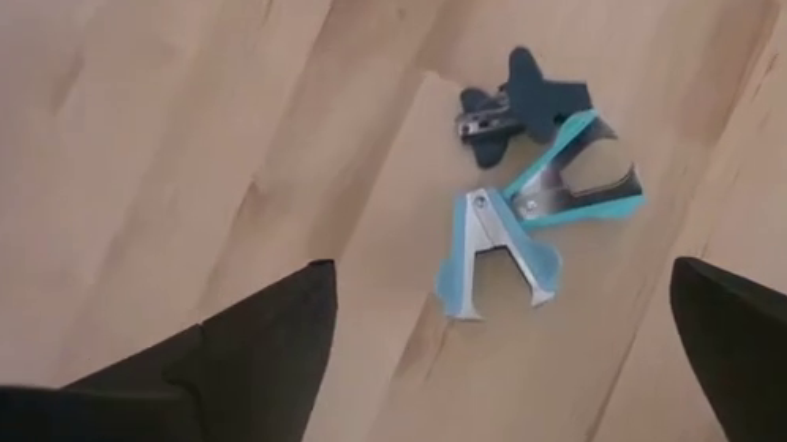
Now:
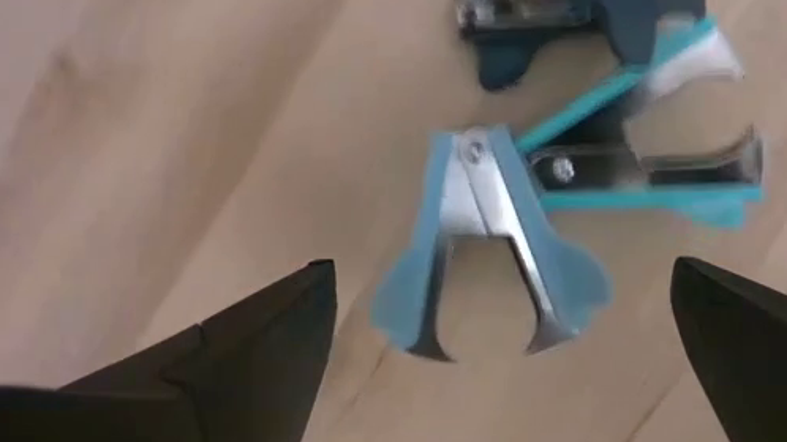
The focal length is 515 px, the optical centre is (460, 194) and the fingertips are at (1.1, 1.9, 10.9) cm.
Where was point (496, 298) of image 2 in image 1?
[508, 291]
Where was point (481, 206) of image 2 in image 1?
[487, 231]
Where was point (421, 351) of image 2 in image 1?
[464, 318]
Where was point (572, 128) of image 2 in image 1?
[532, 181]
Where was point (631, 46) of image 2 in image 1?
[541, 133]
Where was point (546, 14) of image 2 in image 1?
[506, 123]
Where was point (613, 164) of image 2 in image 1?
[557, 197]
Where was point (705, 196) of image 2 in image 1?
[612, 205]
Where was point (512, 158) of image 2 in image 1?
[500, 202]
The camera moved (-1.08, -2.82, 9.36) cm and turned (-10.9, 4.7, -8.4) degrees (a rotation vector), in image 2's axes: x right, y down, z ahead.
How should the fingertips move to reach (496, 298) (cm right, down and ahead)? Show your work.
In image 1: (508, 291)
Lens distortion: small
Without the rotation = (508, 291) rotated by (10.9, -4.7, 8.4) degrees = (458, 195)
Disparity in y = 195 - 298 = -103 px
Pixels from centre = 195 - 194 = 1 px
Depth = (focal length × move down - pixels from centre × move ahead) / disparity = (515 × (-2.82) - 1 × 9.36) / (-103) = (-1452.3 - 9.36) / (-103) = -1461.66 / (-103) = 14.2 cm
Right of the camera = (x - centre x) × depth / focal length = (496 - 460) × 14.2 / 515 = 1.0 cm
Down from the camera = (y - centre y) × depth / focal length = (298 - 194) × 14.2 / 515 = 2.9 cm
From the fingertips = (right, down, depth) - fingertips = (1.0, 2.9, 14.2) - (1.1, 1.9, 10.9) = (-0.1, 1.0, 3.3) cm
Is that point where the fingertips would close? no
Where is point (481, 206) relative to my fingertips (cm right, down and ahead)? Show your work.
In image 1: (487, 231)
Lens distortion: small
Without the rotation = (487, 231) rotated by (10.9, -4.7, 8.4) degrees = (446, 133)
Disparity in y = 133 - 206 = -73 px
Pixels from centre = 133 - 194 = -61 px
Depth = (focal length × move down - pixels from centre × move ahead) / disparity = (515 × (-2.82) - (-61) × 9.36) / (-73) = (-1452.3 - (-570.96)) / (-73) = -881.34 / (-73) = 12.1 cm
Right of the camera = (x - centre x) × depth / focal length = (481 - 460) × 12.1 / 515 = 0.5 cm
Down from the camera = (y - centre y) × depth / focal length = (206 - 194) × 12.1 / 515 = 0.3 cm
From the fingertips = (right, down, depth) - fingertips = (0.5, 0.3, 12.1) - (1.1, 1.9, 10.9) = (-0.6, -1.6, 1.2) cm
Is that point where the fingertips would close? no
